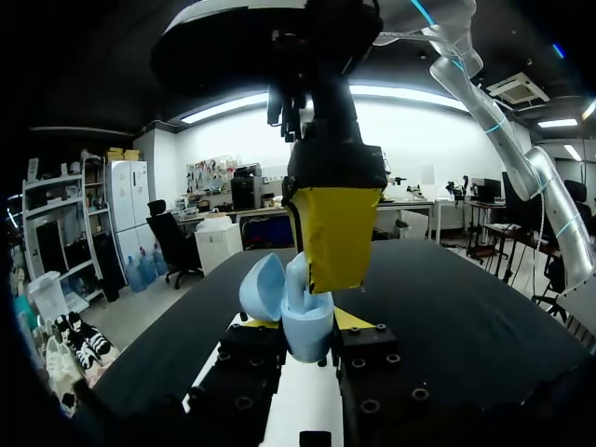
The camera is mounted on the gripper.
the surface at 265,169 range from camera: 3.0 m
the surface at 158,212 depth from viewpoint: 1.7 m
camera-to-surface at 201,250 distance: 2.1 m
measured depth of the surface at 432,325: 0.2 m
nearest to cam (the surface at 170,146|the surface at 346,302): the surface at 346,302
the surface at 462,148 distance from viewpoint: 2.6 m
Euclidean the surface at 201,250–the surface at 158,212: 0.7 m
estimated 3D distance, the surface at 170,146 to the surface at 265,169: 2.1 m
